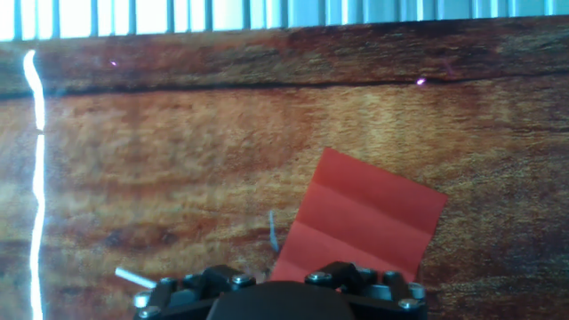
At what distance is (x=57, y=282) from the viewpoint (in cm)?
42.5

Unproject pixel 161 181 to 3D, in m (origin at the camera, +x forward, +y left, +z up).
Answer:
(0.424, 0.133, -0.027)

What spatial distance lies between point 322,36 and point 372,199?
0.180 m

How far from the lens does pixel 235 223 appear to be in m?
0.426

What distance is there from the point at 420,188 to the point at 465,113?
9.3 cm

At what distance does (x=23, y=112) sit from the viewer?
0.421 m

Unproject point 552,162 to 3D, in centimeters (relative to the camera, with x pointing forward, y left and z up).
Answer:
(42.6, -28.0, -0.6)

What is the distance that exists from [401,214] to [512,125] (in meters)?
0.150

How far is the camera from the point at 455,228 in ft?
1.398

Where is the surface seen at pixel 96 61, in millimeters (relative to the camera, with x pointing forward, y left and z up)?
(422, 199, 99)

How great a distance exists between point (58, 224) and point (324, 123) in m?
0.300

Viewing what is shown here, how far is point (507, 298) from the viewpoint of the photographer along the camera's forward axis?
1.400 feet

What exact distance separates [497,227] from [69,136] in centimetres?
45.9

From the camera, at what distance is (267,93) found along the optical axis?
424 mm

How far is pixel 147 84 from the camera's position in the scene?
16.63 inches

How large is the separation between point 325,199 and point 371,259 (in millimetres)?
78

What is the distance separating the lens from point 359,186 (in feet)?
1.388

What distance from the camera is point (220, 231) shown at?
1.397 ft
